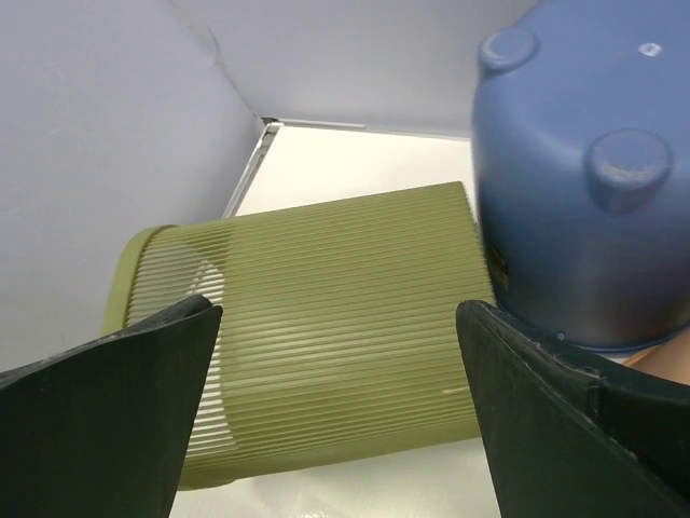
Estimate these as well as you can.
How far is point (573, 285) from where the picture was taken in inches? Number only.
12.8

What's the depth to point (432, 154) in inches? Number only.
23.4

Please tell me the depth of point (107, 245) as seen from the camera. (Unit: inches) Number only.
22.4

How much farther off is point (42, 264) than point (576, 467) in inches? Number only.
16.8

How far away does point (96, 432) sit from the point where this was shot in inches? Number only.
3.1

